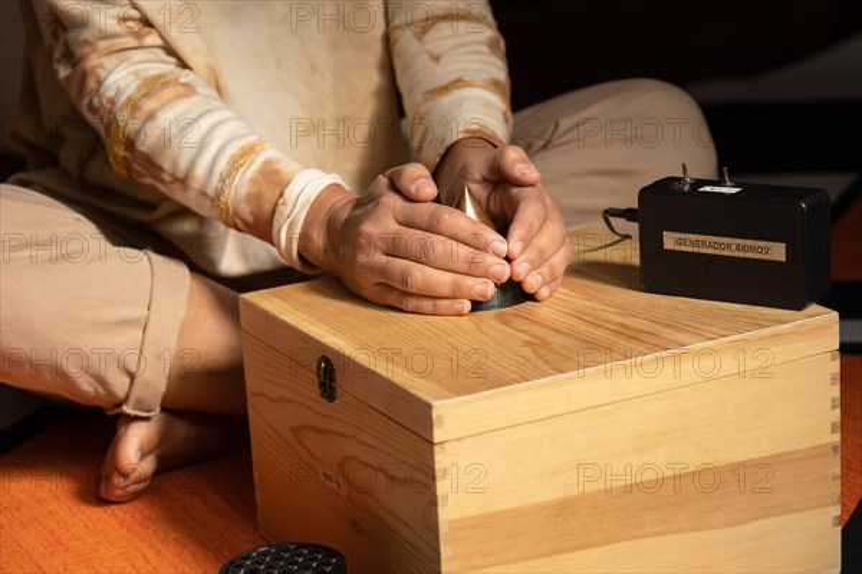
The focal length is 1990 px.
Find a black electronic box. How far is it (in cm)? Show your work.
Location: (734, 240)
Endpoints: (640, 229), (828, 253)
Span in the image = √((828 - 640)² + (253 - 229)²) = 190 px
Physical span ≈ 13.1 cm
Distance from the camera = focal length × physical span / span in the image = 1990 × 13.1 / 190 = 137.2 cm
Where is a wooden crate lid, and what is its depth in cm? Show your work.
Location: (530, 344)
Endpoints: (246, 331), (836, 335)
Span in the image = √((836 - 246)² + (335 - 331)²) = 590 px
Physical span ≈ 39.2 cm
Distance from the camera = focal length × physical span / span in the image = 1990 × 39.2 / 590 = 132.2 cm
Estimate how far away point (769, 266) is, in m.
1.35
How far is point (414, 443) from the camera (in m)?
1.26
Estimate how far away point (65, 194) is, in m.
1.76
